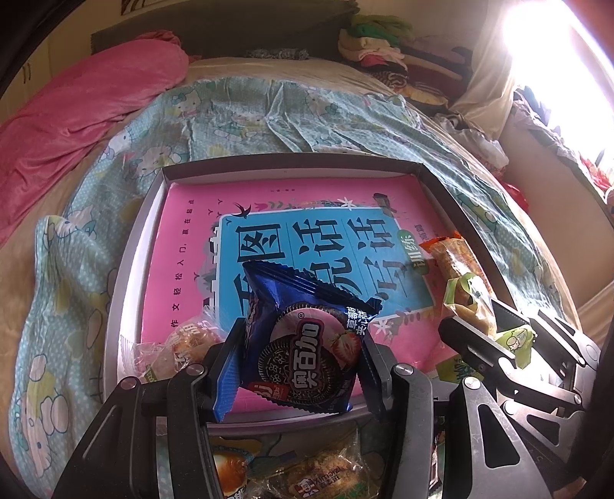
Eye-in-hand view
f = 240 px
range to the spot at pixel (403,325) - 6.2 inches.
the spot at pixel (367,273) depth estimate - 7.1 inches.
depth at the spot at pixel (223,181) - 8.8 inches.
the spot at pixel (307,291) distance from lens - 3.8 inches.
